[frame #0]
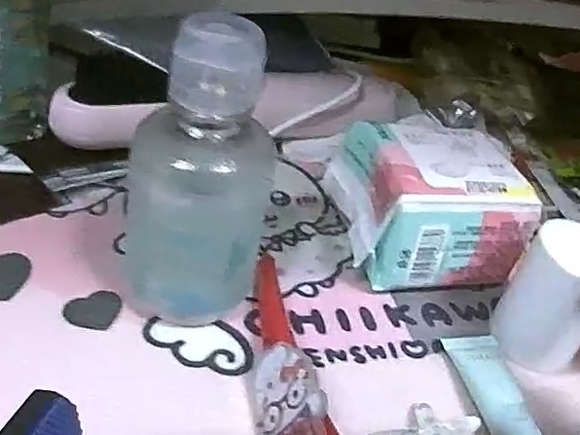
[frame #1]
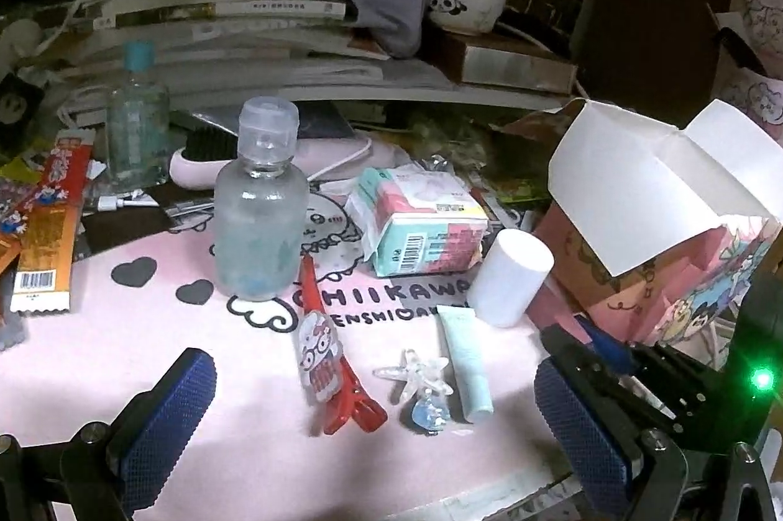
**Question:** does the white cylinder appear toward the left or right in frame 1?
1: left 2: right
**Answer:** 2: right

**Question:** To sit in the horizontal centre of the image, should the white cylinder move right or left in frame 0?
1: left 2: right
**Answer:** 1: left

